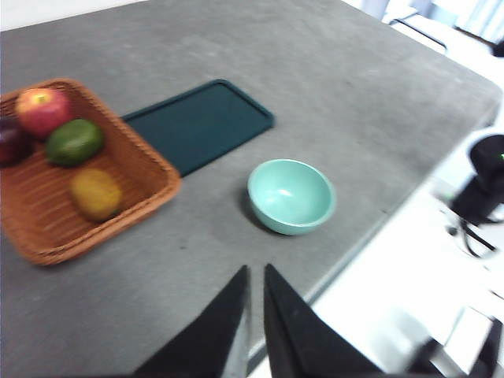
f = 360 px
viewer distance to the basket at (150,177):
48.5 centimeters.
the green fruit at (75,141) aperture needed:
5.5 centimeters.
